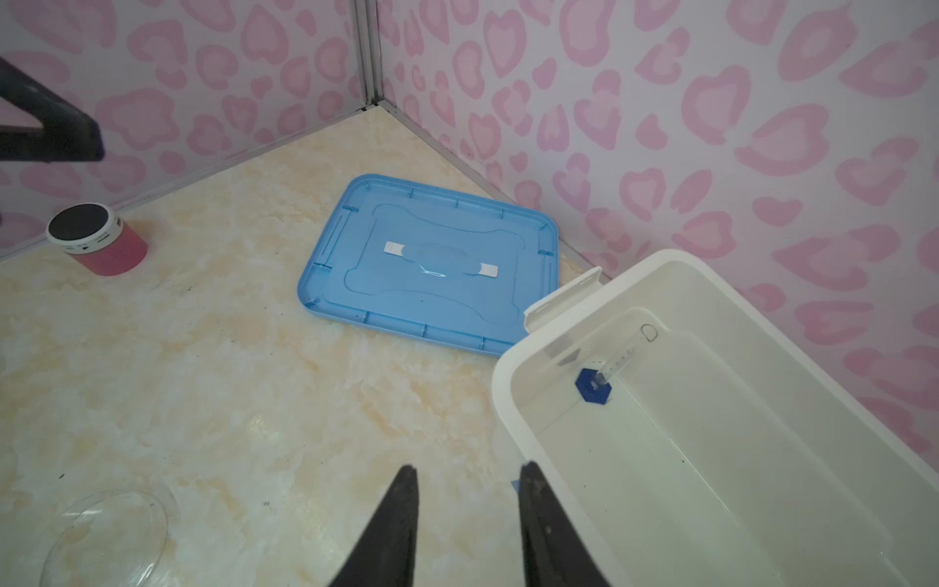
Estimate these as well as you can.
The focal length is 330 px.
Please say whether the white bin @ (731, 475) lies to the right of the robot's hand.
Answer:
yes
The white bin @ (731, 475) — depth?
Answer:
33.4 cm
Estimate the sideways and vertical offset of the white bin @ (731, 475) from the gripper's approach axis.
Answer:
27.3 cm right; 21.7 cm down
